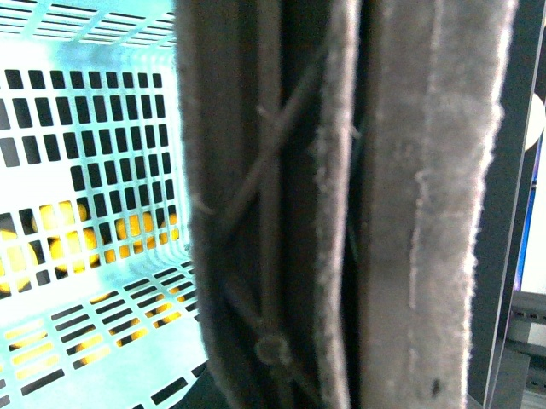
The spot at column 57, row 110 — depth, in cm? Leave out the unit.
26.4
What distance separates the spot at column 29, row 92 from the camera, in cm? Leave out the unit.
24.9
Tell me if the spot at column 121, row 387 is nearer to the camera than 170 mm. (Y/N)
N
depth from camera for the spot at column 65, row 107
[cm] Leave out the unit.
26.8
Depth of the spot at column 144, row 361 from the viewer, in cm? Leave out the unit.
23.8
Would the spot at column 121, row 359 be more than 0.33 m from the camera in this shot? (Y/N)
N
